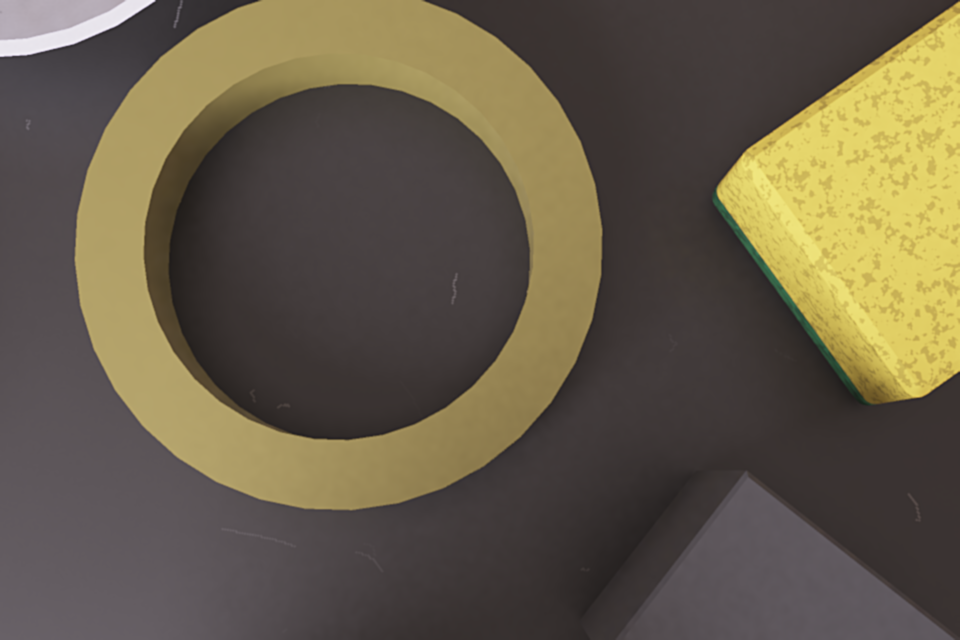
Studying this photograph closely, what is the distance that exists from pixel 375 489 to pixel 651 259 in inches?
3.04

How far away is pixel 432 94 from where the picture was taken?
321mm

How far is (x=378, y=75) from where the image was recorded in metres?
0.320

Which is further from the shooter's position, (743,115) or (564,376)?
(743,115)

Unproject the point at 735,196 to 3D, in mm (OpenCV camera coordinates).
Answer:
(50, -24, 306)

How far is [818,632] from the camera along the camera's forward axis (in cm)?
25.5

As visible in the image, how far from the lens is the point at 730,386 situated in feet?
1.061

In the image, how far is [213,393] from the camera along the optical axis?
30.4 centimetres

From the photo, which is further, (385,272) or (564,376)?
(385,272)

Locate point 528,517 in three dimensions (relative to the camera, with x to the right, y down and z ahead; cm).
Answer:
(1.0, 4.1, 32.1)

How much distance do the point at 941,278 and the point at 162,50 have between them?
0.166m

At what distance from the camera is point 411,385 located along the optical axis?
32.4 cm

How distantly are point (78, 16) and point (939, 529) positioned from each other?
0.204 metres

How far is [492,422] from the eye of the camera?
29.9cm

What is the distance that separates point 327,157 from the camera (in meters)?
0.328

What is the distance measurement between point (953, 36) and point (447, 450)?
12.2 centimetres

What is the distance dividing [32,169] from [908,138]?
0.585 ft

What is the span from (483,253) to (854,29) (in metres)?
0.092

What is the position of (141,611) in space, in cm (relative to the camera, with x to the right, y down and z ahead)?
(-6.9, 6.0, 31.9)

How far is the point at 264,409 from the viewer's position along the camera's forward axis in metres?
0.323
